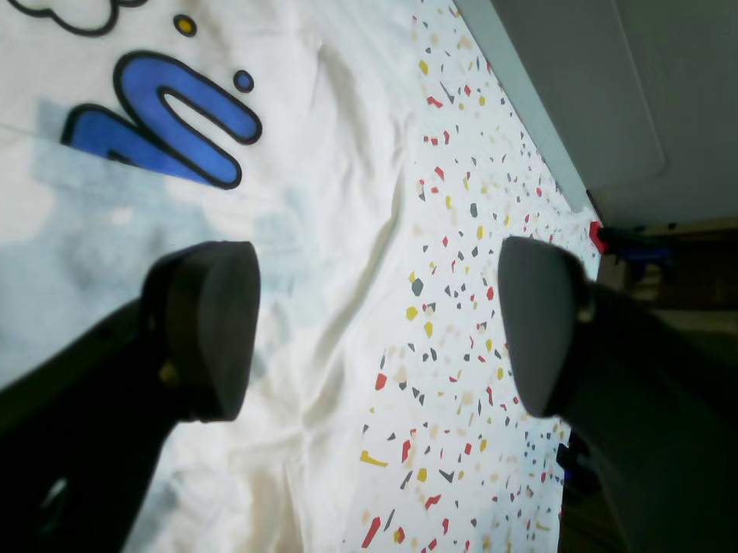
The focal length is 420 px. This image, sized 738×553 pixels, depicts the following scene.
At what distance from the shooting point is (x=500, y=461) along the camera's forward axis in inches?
16.16

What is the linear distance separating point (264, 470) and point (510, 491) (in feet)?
0.988

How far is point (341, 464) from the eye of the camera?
26.8 cm

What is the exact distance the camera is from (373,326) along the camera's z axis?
29.4 centimetres

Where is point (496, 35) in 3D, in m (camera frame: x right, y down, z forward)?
(0.133, -0.251, 0.437)

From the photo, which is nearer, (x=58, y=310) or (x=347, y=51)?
(x=58, y=310)

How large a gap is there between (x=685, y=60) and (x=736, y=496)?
0.511 m

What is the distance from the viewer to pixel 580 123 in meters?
0.513

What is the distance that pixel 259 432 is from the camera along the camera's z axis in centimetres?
22.6

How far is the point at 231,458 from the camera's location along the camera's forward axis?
214 mm

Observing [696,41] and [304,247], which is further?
[696,41]

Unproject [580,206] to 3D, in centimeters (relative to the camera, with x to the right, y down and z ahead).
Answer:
(29.4, -9.7, 58.4)

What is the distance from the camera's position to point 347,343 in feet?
0.902

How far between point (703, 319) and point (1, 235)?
6.148 ft

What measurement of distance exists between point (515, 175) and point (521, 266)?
1.271ft

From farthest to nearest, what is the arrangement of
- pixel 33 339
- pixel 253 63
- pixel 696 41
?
pixel 696 41
pixel 253 63
pixel 33 339

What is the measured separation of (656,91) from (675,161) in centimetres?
10.6

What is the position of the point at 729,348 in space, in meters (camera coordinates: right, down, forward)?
(1.244, 0.248, 1.427)

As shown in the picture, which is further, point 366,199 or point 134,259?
point 366,199

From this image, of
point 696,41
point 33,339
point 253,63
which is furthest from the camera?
point 696,41

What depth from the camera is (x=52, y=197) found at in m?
0.168

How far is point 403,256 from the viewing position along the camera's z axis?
1.048ft

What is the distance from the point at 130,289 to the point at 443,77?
305 millimetres
